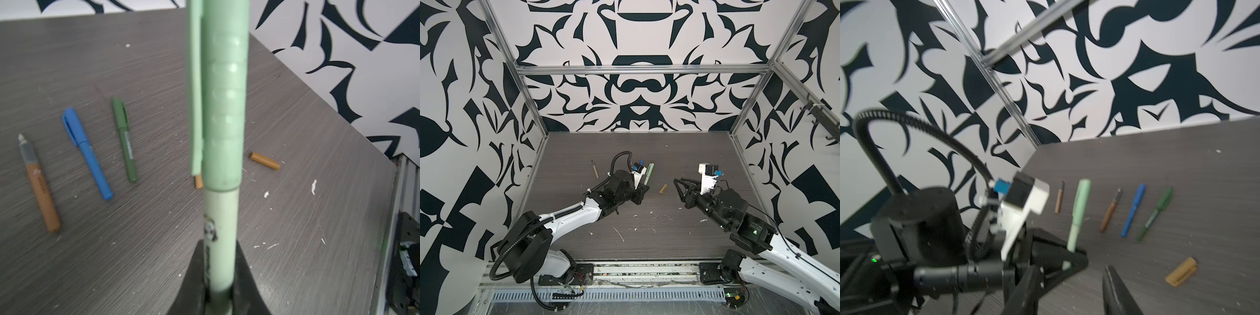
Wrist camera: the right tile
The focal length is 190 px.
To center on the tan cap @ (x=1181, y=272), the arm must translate right.
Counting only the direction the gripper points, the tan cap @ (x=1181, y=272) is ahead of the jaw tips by 6 in.
